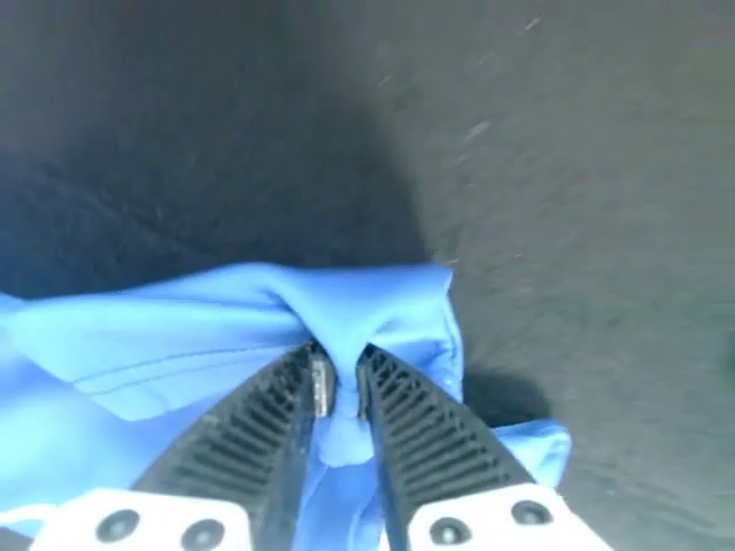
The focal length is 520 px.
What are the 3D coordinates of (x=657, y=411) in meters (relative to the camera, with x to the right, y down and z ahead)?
(0.116, 0.057, 0.217)

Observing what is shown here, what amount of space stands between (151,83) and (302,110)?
0.054 m

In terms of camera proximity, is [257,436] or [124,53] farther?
[124,53]

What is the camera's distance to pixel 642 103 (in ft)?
0.624

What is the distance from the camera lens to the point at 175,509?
0.244 ft

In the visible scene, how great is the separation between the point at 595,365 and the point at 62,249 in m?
0.213

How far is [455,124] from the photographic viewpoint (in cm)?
18.9

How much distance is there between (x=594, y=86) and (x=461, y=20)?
0.177 ft

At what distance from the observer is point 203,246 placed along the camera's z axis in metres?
0.197

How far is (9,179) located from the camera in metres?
0.190

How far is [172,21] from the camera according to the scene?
18.0 cm

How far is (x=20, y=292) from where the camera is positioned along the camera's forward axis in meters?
0.198

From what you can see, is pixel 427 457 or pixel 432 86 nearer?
pixel 427 457

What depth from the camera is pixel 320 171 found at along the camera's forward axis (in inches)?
7.55

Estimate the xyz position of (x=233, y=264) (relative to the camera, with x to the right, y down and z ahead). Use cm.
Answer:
(-5.6, -0.4, 19.8)

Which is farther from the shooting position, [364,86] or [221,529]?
[364,86]

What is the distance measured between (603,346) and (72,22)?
0.757ft

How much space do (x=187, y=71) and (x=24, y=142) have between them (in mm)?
65

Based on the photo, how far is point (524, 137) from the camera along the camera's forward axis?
0.627ft

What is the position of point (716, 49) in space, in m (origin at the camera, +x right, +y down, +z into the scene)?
(0.122, -0.082, 0.187)
